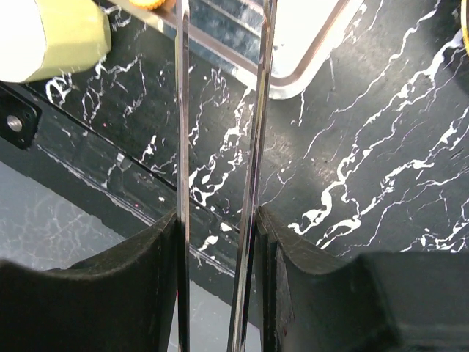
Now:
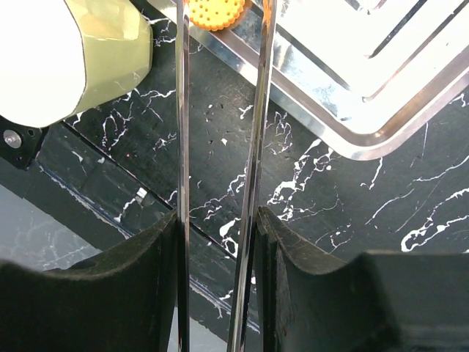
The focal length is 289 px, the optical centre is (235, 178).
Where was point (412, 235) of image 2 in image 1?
[345, 162]
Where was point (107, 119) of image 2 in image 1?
[85, 97]
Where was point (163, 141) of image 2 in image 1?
[130, 108]
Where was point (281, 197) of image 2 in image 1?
[230, 143]
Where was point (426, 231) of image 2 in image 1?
[354, 157]
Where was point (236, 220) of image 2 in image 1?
[198, 170]
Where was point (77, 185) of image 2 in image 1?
[69, 158]
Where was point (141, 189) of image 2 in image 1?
[119, 154]
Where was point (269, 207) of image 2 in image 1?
[222, 154]
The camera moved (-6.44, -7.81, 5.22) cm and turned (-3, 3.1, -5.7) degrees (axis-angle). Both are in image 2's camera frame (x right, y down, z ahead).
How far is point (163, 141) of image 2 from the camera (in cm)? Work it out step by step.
In image 1: (130, 108)
Lens distortion: small
Without the rotation = (130, 108) rotated by (3, -3.1, 5.7) degrees = (119, 79)
Disparity in y = 79 − 141 = -62 px
Pixels from centre = 79 − 178 = -99 px
Depth = (focal length × move down − pixels from centre × move ahead) ÷ disparity = (289 × (-7.81) − (-99) × 5.22) ÷ (-62) = (-2257.09 − (-516.78)) ÷ (-62) = -1740.31 ÷ (-62) = 28.1 cm
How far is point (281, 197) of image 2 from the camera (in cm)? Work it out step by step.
In image 1: (230, 143)
Lens distortion: small
Without the rotation = (230, 143) rotated by (3, -3.1, 5.7) degrees = (219, 126)
Disparity in y = 126 − 197 = -71 px
Pixels from centre = 126 − 178 = -52 px
Depth = (focal length × move down − pixels from centre × move ahead) ÷ disparity = (289 × (-7.81) − (-52) × 5.22) ÷ (-71) = (-2257.09 − (-271.44)) ÷ (-71) = -1985.65 ÷ (-71) = 28.0 cm
